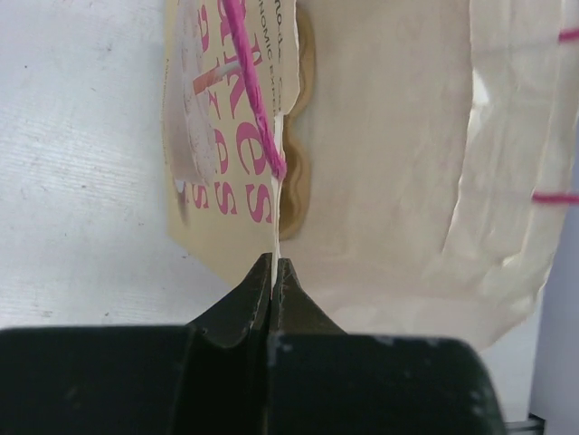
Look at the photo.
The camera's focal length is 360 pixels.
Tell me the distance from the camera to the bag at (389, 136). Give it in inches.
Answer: 8.0 inches.
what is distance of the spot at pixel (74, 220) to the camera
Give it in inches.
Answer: 14.1 inches.
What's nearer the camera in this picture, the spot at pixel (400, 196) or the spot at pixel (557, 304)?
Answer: The spot at pixel (400, 196).
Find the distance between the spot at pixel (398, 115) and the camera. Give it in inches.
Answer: 7.8 inches.
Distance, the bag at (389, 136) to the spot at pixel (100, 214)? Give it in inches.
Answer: 12.0 inches.
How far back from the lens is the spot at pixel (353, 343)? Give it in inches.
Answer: 1.3 inches.
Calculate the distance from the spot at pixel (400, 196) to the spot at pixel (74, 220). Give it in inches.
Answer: 12.6 inches.
